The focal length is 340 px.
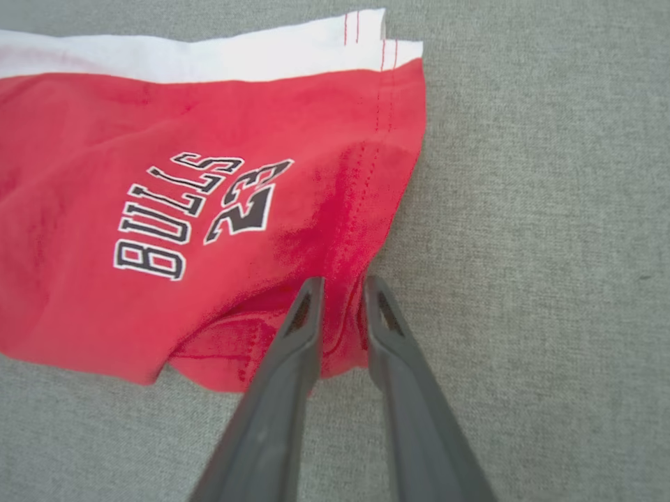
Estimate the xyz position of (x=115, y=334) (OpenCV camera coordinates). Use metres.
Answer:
(-0.068, 0.026, 0.108)

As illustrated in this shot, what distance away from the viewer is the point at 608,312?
10.9cm

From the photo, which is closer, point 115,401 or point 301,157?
point 301,157

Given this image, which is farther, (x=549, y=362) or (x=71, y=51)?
(x=71, y=51)

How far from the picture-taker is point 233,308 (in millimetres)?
104

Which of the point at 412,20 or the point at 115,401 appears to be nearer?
the point at 115,401

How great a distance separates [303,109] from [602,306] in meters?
0.13

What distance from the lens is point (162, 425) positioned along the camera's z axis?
0.13 meters

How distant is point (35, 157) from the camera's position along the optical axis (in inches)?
5.69

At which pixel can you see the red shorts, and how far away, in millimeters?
(84, 139), 136 millimeters

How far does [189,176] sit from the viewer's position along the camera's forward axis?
128mm

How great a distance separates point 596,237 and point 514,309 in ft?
0.13

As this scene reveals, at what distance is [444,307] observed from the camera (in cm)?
11.9

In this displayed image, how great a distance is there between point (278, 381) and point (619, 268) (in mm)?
120

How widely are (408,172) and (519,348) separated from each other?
2.75 inches

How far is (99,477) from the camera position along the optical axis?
0.14 meters

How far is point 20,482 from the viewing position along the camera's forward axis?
14.4 centimetres

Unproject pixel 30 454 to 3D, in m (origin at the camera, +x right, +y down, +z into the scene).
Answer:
(-0.129, 0.086, 0.144)
